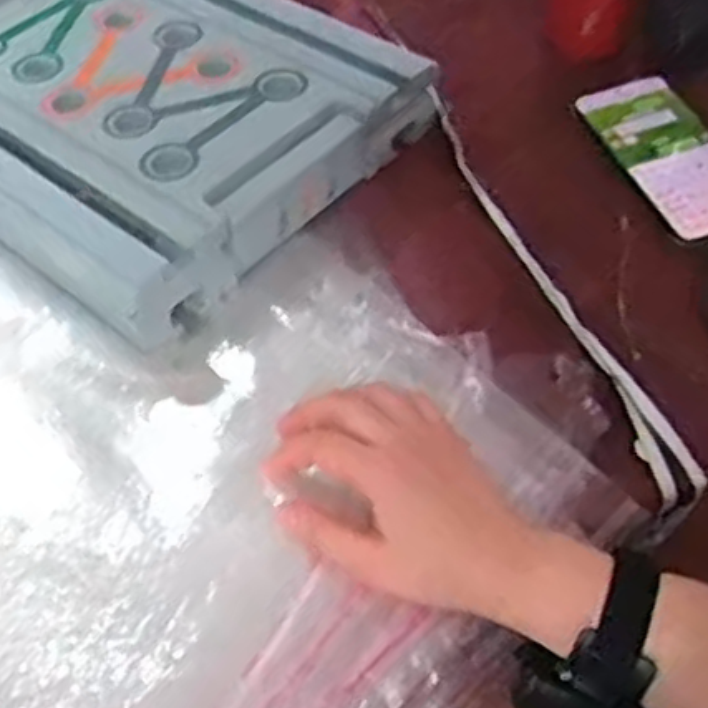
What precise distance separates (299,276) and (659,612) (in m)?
0.30

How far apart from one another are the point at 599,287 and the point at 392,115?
19.4 centimetres

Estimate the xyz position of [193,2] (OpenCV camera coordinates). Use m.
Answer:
(-0.132, -0.289, 0.802)

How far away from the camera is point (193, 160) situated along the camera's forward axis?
0.66 m

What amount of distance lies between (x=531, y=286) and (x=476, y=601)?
0.23 meters

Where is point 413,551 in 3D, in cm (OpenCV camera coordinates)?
(2.8, 9.7, 51.2)

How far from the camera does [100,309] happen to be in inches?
25.28

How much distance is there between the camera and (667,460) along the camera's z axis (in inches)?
23.15

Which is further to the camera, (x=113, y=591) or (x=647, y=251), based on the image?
(x=647, y=251)

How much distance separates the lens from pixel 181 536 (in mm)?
536

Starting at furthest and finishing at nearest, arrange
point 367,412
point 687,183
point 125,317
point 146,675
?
1. point 687,183
2. point 125,317
3. point 367,412
4. point 146,675

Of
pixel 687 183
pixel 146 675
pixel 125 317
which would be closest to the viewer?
pixel 146 675

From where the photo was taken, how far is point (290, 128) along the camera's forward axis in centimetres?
68.2

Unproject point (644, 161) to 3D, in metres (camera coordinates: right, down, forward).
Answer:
(0.210, -0.142, 0.747)

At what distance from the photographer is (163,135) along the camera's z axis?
68.7 centimetres

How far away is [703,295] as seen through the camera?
666mm

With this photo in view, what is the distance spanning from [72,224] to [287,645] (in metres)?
0.30

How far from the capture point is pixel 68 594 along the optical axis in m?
0.52

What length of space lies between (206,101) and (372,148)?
0.12 m

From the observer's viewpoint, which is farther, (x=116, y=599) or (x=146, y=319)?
(x=146, y=319)

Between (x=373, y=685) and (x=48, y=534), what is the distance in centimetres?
18.7

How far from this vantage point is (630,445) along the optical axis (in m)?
0.59

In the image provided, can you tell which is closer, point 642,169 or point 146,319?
point 146,319
